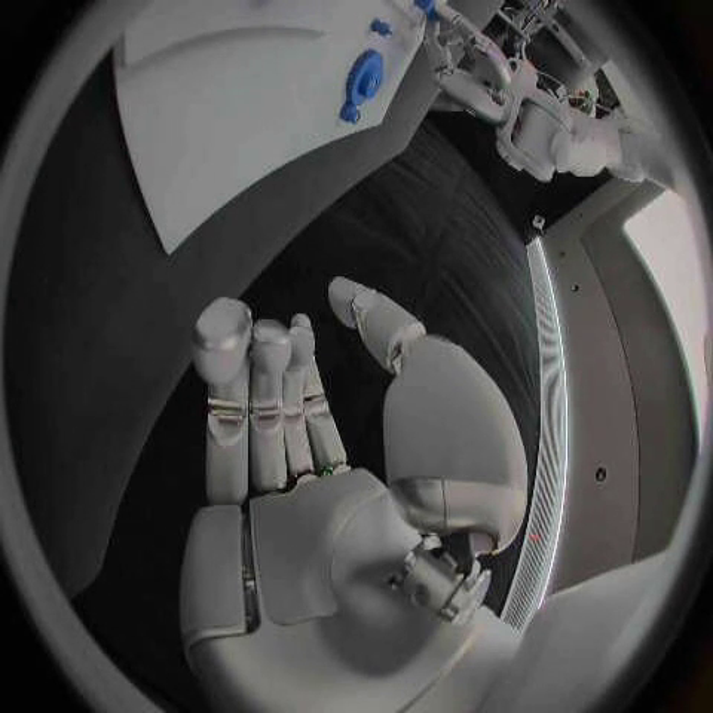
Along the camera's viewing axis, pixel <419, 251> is 0.975 metres out.
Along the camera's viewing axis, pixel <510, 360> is 1.070 metres out.
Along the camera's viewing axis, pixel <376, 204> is 0.947 metres out.
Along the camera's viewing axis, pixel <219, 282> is 0.221 metres out.
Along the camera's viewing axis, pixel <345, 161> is 0.298 metres out.
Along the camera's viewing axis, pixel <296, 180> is 0.228 metres out.
